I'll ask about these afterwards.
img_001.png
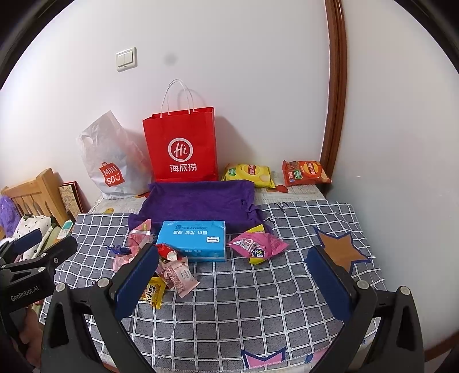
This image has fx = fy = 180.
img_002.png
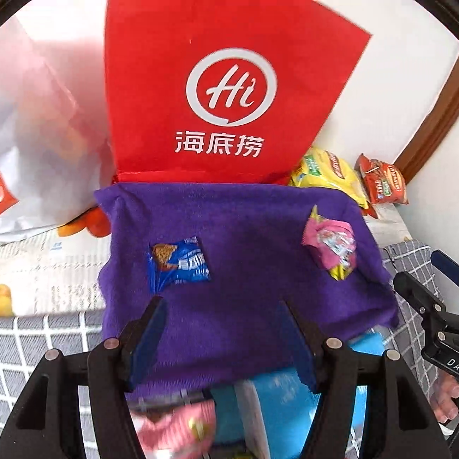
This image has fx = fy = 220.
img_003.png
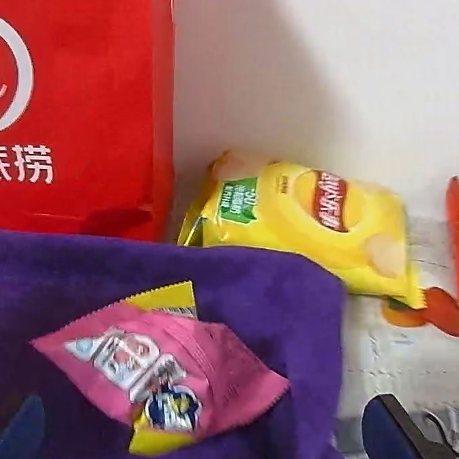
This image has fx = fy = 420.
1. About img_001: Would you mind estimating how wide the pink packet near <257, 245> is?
5.7 cm.
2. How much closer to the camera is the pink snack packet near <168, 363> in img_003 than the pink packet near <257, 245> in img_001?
17.3 cm.
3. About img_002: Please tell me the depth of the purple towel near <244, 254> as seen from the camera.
25.2 cm.
